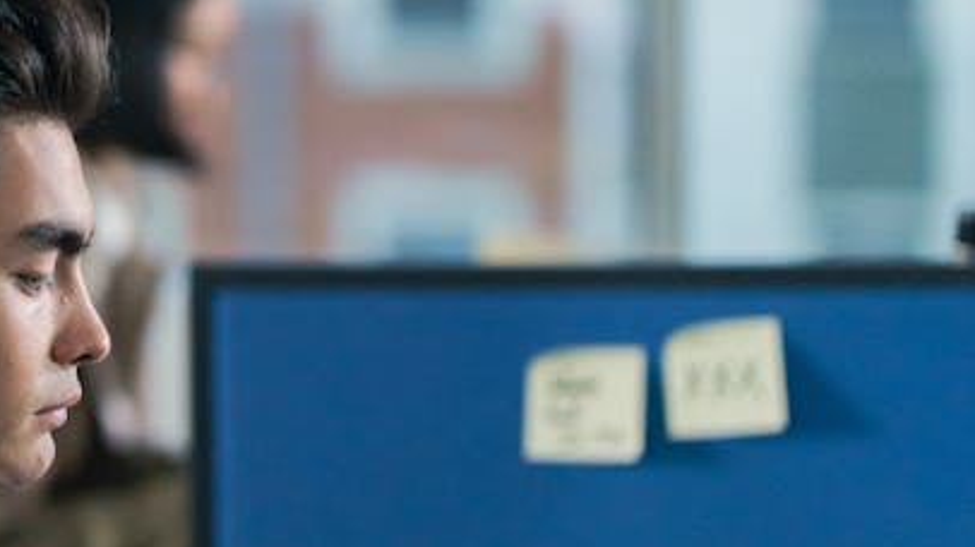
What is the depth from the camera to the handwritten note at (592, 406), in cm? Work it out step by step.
Edges: (522, 406), (648, 406)
Real span across the line of sight ≈ 8.5 cm
Span in the image = 648 - 522 = 126 px
Focal length ≈ 6020 px
Depth = focal length · real span / span in the image = 6020 · 8.5 / 126 = 406.1 cm
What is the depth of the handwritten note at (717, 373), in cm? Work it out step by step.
Edges: (661, 380), (788, 380)
Real span across the line of sight ≈ 8.6 cm
Span in the image = 788 - 661 = 127 px
Depth = focal length · real span / span in the image = 6020 · 8.6 / 127 = 407.7 cm
